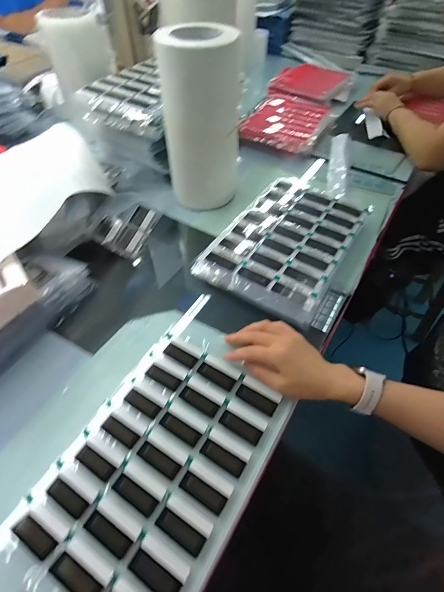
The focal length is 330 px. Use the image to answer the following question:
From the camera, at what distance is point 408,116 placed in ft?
2.900

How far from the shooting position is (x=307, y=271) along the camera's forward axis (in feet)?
1.743

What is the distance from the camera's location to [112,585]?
1.021 feet

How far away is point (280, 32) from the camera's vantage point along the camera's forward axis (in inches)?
52.27

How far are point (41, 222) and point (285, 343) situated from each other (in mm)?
392

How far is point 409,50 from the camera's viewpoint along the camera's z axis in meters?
1.409

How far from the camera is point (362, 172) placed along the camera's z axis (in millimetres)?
798

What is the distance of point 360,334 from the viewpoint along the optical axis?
1030 mm

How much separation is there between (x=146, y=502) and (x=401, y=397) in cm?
32.9

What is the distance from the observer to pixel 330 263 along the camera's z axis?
21.45 inches

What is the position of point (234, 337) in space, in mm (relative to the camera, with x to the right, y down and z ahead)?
(18, 59, 468)

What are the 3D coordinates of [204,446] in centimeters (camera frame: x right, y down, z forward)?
(-2.1, 17.9, 39.2)

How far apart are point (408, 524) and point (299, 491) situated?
0.171m

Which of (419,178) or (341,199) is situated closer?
(341,199)

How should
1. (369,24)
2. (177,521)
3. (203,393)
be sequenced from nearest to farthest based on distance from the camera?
1. (177,521)
2. (203,393)
3. (369,24)

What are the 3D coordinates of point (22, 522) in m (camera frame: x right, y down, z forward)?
(-0.205, 0.234, 0.341)

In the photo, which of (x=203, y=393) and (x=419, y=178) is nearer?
(x=203, y=393)

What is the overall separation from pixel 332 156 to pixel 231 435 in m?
0.735

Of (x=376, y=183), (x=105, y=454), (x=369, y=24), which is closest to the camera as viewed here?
(x=105, y=454)

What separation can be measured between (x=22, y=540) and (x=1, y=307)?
255 millimetres

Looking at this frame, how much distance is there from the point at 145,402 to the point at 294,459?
330mm

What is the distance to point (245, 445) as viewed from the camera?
15.54 inches

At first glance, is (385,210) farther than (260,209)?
Yes
